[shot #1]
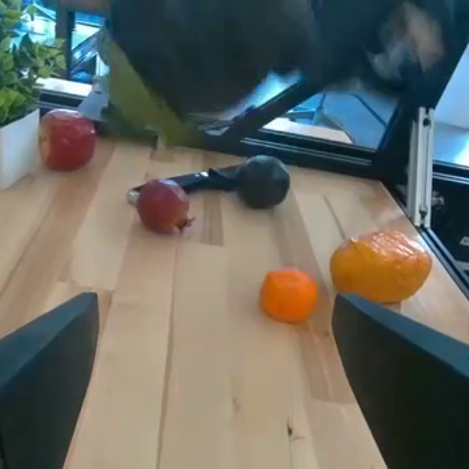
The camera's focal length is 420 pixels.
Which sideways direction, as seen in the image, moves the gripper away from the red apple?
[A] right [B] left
[A] right
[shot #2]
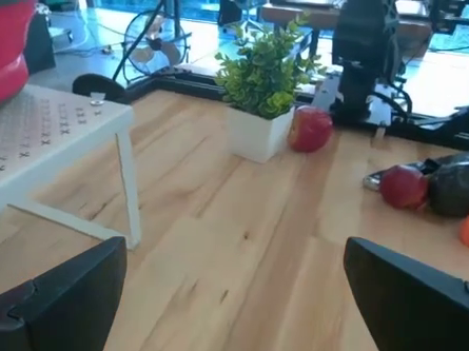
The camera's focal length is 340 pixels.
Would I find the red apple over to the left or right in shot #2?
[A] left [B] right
[B] right
